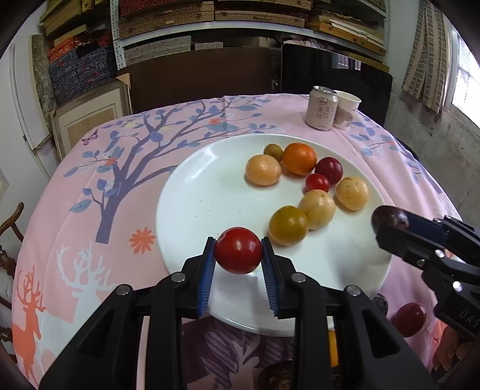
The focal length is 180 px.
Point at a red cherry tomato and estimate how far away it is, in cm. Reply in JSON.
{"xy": [237, 251], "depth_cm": 10.4}
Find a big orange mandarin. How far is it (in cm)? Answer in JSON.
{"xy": [299, 157], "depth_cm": 22.0}
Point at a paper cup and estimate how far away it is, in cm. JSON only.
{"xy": [349, 102], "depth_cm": 31.2}
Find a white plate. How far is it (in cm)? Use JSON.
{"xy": [207, 196], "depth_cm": 21.4}
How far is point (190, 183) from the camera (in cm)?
21.2
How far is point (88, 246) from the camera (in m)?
0.170
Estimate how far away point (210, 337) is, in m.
0.121
